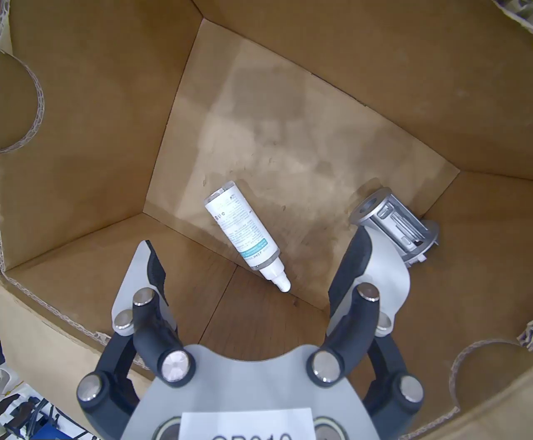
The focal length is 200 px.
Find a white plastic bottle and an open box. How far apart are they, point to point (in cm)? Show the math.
White plastic bottle: pixel (244, 235), depth ≈ 20.8 cm
Open box: pixel (104, 103), depth ≈ 14.0 cm
Offset in the image plane ≈ 14.1 cm
Depth offset = 20.8 − 14.0 = 6.8 cm
Straight-line distance = √(offset in the image plane² + depth offset²) = √(14.1² + 6.8²) = 15.7 cm
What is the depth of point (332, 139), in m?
0.199
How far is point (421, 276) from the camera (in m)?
0.177
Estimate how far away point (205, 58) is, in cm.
19.1
